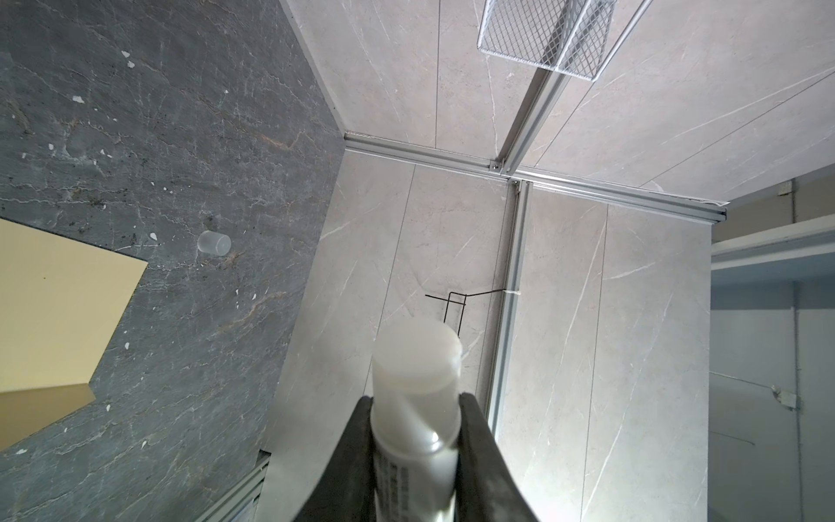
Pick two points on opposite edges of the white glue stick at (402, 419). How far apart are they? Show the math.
Real span ≈ 2.3 cm
Edges: (370, 419), (460, 421)
Span in pixels = √((460 - 370)² + (421 - 419)²) = 90 px
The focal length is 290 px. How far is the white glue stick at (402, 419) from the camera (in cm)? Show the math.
Depth = focal length · real span / span in pixels = 290 · 2.3 / 90 = 7.4 cm
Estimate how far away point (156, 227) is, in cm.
29.8
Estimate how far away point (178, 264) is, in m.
0.332
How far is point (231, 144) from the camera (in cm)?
37.3
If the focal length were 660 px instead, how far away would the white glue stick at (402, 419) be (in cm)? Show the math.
Depth = focal length · real span / span in pixels = 660 · 2.3 / 90 = 16.9 cm
